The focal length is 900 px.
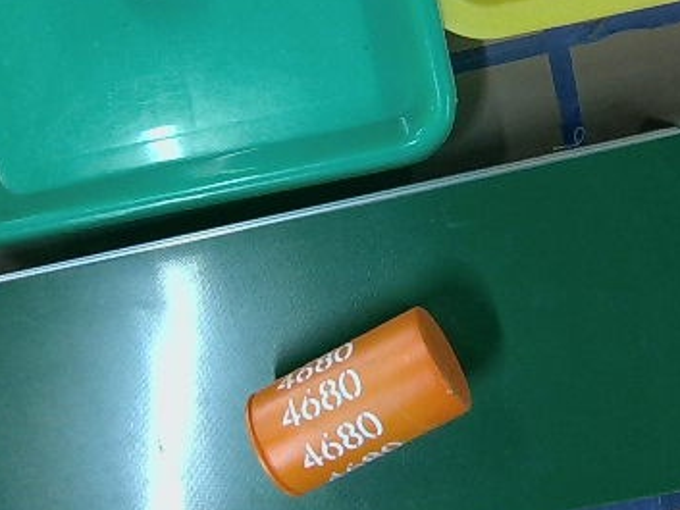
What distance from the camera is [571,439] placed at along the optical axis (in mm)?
373

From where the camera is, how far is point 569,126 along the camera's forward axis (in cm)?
41.4

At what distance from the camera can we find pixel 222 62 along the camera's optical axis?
427 mm

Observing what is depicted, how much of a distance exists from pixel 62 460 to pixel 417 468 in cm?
15.6

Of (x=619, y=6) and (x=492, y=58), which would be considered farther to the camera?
(x=492, y=58)

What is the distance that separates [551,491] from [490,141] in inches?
6.37

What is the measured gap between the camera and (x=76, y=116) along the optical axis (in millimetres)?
442

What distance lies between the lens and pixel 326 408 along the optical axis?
1.188ft

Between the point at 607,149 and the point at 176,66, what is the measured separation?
0.207m

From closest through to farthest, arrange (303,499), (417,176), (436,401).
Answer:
(436,401) → (303,499) → (417,176)

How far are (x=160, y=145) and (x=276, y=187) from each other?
0.224ft

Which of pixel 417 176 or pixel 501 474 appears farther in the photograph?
pixel 417 176

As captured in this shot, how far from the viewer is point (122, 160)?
1.456ft

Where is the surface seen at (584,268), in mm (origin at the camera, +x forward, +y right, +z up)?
(358, 99, -6)

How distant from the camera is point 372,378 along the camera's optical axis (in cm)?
35.7

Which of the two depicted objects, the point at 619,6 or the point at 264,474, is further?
the point at 264,474

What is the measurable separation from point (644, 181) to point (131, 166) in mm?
242

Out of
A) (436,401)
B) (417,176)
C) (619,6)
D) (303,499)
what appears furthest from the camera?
(417,176)

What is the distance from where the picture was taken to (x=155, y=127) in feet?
1.437

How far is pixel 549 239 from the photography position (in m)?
0.358

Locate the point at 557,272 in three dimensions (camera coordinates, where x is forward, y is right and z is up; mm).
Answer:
(360, 89, -7)

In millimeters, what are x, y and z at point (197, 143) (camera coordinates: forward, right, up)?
(437, -68, 54)

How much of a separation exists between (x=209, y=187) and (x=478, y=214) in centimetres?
12.9
